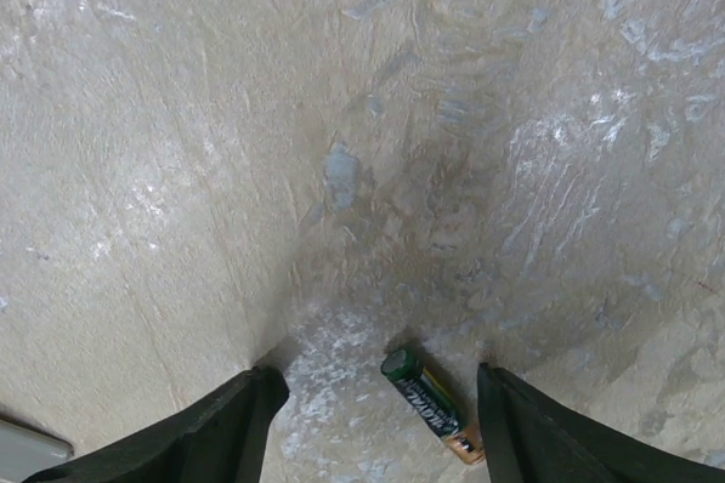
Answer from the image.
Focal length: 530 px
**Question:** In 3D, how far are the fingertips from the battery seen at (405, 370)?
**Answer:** 0.009 m

